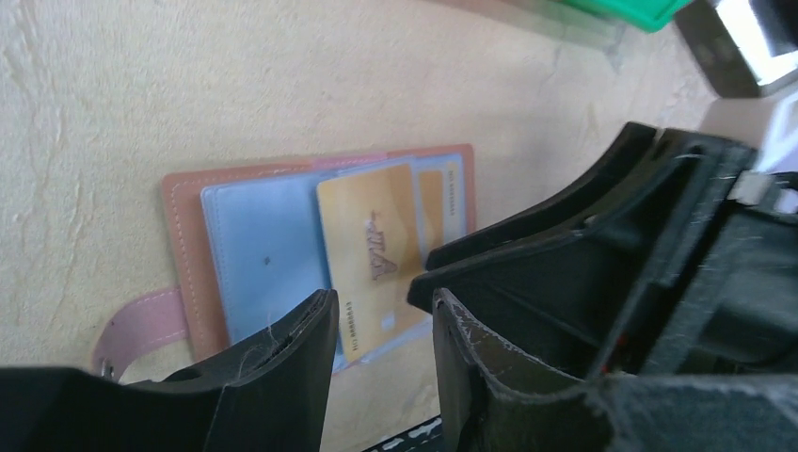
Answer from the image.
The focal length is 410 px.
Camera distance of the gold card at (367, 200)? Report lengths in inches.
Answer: Estimated at 7.6 inches.
